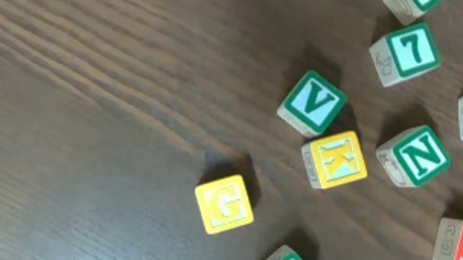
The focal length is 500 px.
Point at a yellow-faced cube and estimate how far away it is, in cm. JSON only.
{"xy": [221, 198], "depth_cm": 30.3}
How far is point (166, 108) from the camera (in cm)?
33.7
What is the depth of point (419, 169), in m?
0.309
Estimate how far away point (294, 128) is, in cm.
33.9
